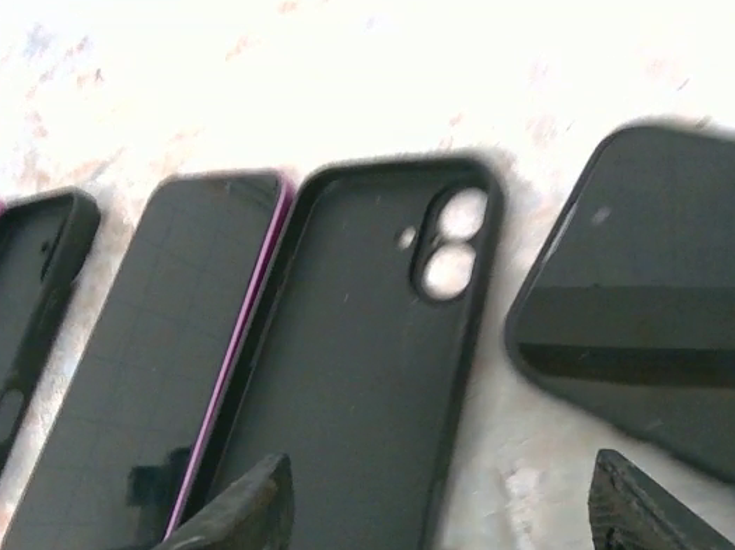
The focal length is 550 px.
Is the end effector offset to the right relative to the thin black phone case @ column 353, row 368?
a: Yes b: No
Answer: a
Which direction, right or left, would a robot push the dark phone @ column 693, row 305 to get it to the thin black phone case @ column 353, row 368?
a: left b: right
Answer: a
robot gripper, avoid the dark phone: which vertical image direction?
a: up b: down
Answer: b
